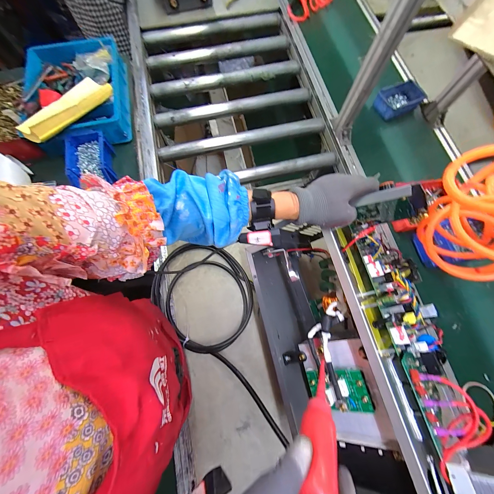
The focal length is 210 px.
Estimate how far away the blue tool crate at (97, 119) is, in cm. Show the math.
Endpoints: (62, 42), (62, 153)
Actual span ≈ 35.3 cm
Span in pixels = 153 - 42 = 111 px
Depth = focal length * actual span / span in pixels = 210 * 35.3 / 111 = 66.8 cm
